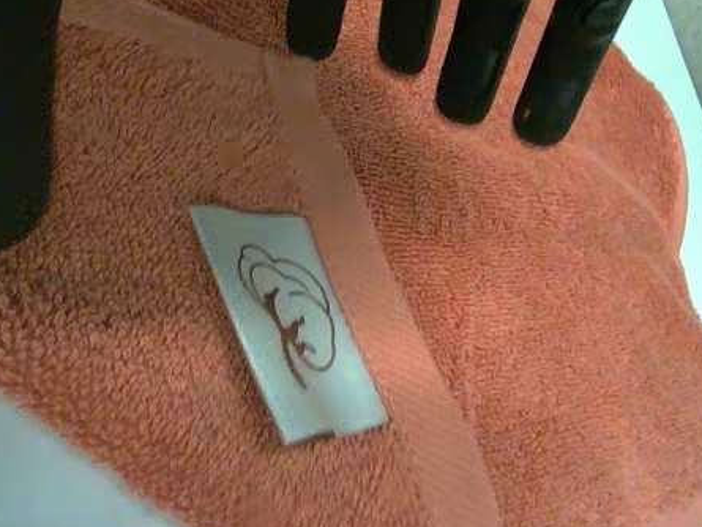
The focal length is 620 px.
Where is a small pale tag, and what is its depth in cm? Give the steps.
Position in the image: (313, 379)
Edge pixels: (244, 213), (336, 434)
Size in pixels = √((336 - 244)² + (434 - 213)²) = 239 px
Physical size ≈ 5.6 cm
Depth = focal length · physical size / size in pixels = 620 · 5.6 / 239 = 14.5 cm
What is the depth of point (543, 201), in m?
0.237
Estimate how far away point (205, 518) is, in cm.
12.2
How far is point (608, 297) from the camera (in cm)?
25.0
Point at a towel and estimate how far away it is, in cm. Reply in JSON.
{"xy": [559, 450], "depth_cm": 19.9}
